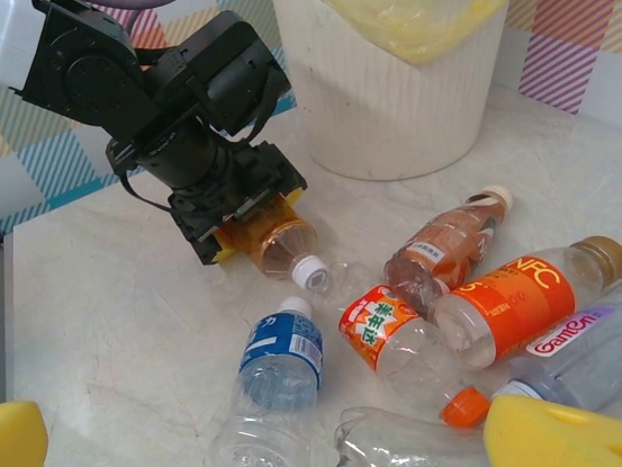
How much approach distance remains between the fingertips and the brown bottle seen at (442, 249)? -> 250 mm
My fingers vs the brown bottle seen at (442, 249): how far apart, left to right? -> Right by 145 mm
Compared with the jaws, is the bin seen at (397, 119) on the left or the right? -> Right
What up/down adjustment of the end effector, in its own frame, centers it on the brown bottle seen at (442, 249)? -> Down by 78 mm
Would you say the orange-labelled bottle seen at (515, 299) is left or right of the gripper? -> Right
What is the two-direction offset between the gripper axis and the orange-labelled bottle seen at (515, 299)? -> Right by 178 mm and down by 90 mm
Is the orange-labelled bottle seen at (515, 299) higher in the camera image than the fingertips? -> Yes
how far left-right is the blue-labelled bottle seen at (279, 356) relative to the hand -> Right by 14 mm
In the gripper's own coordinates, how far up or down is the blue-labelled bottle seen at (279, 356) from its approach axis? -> Down by 127 mm
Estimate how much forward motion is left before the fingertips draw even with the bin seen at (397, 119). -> 402 mm
